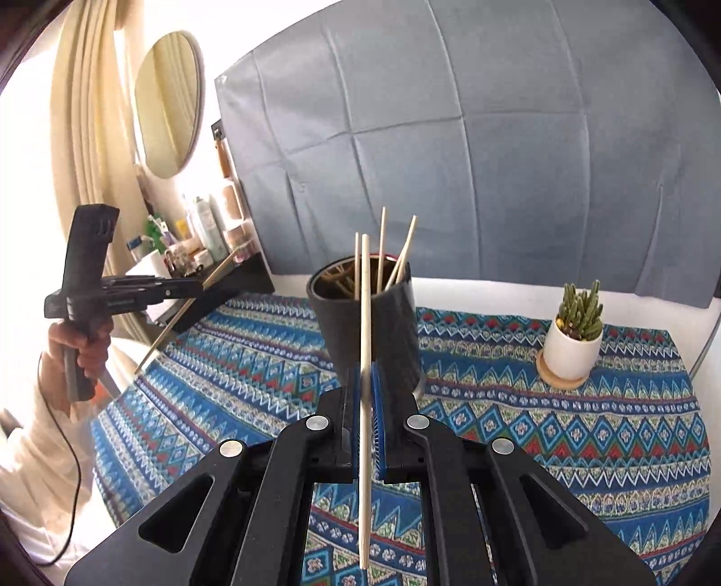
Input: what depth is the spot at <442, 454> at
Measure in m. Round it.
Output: Approximately 0.06 m.
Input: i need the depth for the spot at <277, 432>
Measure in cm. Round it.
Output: Approximately 31 cm.
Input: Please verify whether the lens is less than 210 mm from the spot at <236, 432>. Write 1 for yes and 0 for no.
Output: 0
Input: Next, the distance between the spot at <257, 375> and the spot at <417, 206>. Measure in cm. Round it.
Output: Approximately 40 cm.
